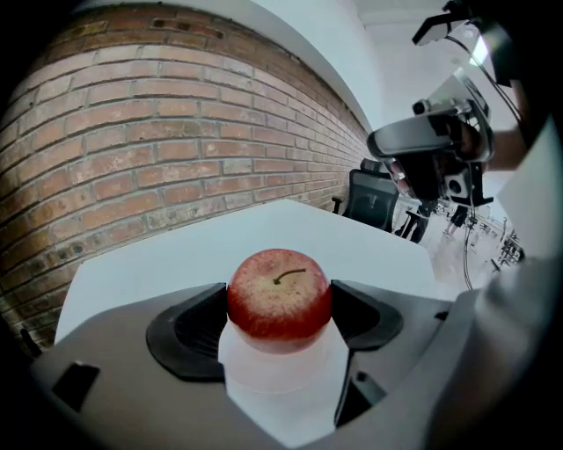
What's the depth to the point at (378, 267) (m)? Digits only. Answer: 0.234
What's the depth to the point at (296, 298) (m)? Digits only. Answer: 0.062
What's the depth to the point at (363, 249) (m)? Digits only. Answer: 0.290
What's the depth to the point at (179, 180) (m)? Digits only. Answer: 0.297
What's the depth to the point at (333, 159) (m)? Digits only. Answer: 0.911
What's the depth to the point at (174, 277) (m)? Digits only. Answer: 0.191
